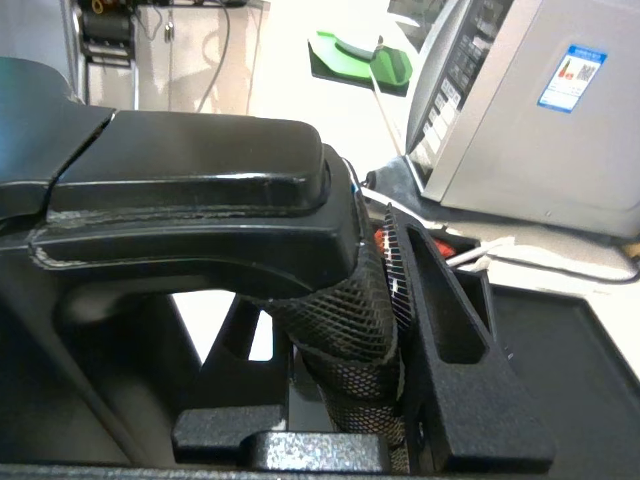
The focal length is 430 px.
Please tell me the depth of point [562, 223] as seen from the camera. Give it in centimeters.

Roughly 59.8 centimeters

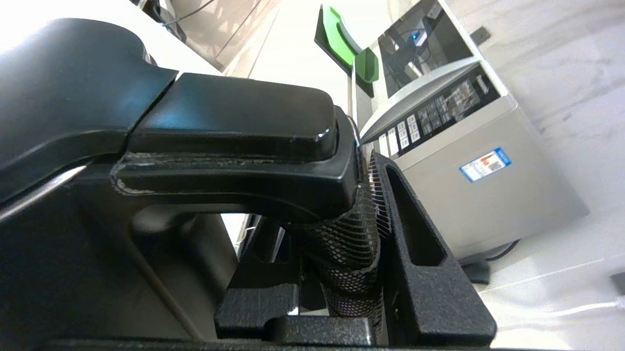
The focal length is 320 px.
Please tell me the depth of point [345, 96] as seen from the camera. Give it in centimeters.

Roughly 79.6 centimeters

